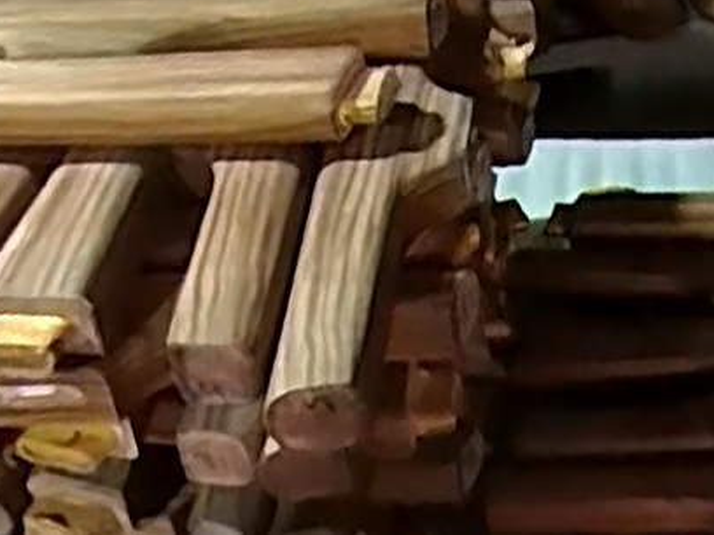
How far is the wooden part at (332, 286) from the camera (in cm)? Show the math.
Edges: (351, 159), (309, 450)
Physical size ≈ 15.1 cm
Apparent size = √((351 − 309)² + (450 − 159)²) = 294 px
Focal length ≈ 1190 px
Depth = focal length × physical size / apparent size = 1190 × 15.1 / 294 = 61.1 cm
